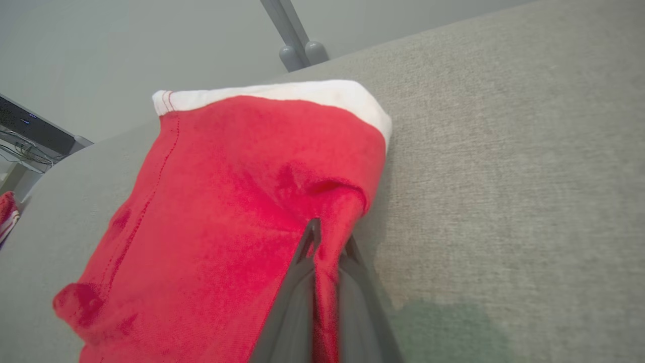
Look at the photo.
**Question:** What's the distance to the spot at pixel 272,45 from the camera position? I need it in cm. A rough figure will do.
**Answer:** About 53cm

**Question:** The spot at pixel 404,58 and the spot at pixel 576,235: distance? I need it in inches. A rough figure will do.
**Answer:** About 7in

